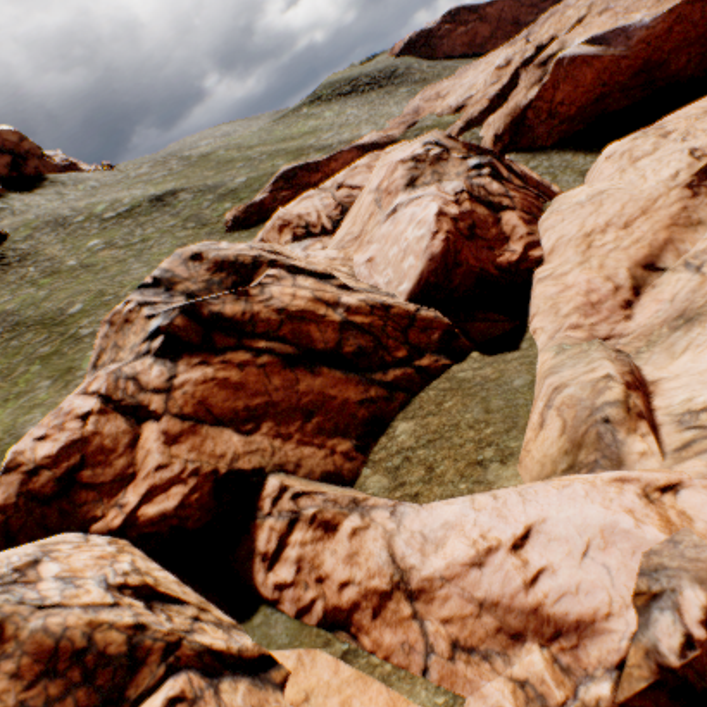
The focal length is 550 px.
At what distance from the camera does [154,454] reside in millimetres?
17639

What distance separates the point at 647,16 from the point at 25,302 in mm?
48770

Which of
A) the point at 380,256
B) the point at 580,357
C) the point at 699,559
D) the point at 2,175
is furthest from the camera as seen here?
the point at 2,175

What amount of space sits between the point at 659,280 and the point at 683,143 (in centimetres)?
977

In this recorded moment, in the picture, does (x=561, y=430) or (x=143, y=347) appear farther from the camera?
(x=143, y=347)

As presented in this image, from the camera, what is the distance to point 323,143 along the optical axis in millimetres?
58948

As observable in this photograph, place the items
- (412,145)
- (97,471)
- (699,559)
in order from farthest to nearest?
(412,145), (97,471), (699,559)

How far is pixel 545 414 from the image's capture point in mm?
16030

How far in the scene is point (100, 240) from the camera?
169 feet

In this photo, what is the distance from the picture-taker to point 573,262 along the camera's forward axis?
2236 centimetres

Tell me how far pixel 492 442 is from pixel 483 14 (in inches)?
3120

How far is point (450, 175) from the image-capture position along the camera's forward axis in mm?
28368

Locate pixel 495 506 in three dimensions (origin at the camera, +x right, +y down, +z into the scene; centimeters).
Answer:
(373, 395, 1394)

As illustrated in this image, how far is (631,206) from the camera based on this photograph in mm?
23440

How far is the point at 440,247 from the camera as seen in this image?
916 inches

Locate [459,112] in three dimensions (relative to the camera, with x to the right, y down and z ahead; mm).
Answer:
(10419, -23182, 52558)

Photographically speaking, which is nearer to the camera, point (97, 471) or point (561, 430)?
point (561, 430)

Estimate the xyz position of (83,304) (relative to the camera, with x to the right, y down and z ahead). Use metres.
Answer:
(-17.83, -3.29, 39.20)

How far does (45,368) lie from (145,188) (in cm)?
3476

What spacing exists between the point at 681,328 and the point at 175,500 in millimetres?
16927

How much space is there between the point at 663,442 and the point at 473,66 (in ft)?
199

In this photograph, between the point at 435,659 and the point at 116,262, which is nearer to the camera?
the point at 435,659

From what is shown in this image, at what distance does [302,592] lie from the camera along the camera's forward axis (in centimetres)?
1510
